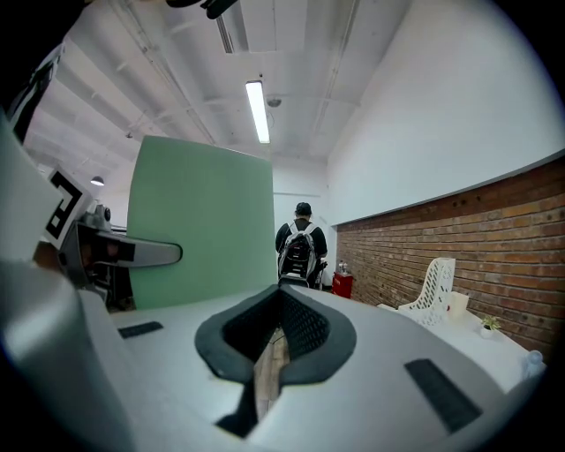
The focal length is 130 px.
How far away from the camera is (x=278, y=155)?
3144 millimetres

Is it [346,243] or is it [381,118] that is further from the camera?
[346,243]

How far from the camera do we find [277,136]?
8.242 feet

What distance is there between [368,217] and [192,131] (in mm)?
3724

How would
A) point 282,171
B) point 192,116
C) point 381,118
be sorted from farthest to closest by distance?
point 282,171
point 192,116
point 381,118

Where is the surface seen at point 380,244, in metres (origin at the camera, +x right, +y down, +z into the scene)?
(1.176, 0.271, 1.370)

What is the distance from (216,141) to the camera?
9.119 ft

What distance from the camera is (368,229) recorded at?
64.95 inches

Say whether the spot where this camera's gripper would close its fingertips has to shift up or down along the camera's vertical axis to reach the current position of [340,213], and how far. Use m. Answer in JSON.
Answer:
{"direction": "up", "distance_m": 0.203}

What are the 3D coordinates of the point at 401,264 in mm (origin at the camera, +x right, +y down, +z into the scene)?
(1158, 420, 1012)

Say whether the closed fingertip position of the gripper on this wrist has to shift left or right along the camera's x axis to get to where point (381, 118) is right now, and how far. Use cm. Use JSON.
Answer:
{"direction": "right", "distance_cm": 109.3}

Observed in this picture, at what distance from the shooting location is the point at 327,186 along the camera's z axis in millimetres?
3041

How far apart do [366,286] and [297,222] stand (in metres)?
1.312

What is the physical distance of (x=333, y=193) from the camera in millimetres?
2690

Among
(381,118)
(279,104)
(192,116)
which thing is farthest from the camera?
(192,116)

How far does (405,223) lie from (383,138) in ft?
3.015

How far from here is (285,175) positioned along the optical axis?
3.097 metres

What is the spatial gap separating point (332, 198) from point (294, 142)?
1.469 meters

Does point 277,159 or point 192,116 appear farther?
point 277,159

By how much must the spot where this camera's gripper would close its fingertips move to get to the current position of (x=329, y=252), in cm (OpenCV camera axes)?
(102.0, 60.3, 261.6)

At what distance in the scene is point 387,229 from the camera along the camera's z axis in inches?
49.80

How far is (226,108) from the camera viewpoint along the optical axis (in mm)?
1812

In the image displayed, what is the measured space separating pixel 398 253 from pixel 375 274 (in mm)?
462

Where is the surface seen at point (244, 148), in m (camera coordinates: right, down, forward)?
(-0.920, -1.791, 2.988)

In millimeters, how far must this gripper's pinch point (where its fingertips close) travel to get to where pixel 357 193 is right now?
2001

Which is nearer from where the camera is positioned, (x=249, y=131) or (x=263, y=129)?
(x=263, y=129)

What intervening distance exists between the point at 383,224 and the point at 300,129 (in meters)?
2.178
